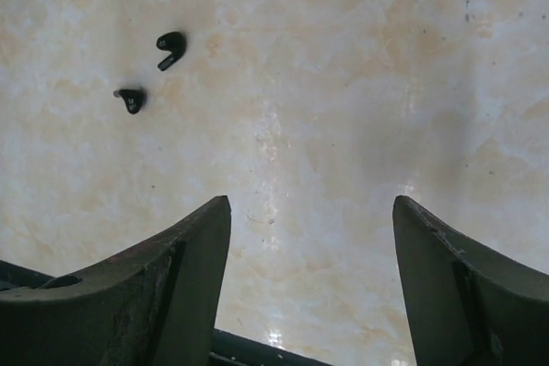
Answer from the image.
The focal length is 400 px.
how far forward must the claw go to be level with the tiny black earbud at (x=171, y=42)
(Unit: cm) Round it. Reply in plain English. The forward distance from the fingertips along the approach axis to the tiny black earbud at (x=171, y=42) is 14 centimeters.
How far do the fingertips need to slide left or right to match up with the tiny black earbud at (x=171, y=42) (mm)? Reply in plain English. Lining my fingers up with the tiny black earbud at (x=171, y=42) takes a sideways move of 96 millimeters to the left.
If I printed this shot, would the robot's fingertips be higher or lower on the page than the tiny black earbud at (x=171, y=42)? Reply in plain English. The robot's fingertips are lower in the shot.
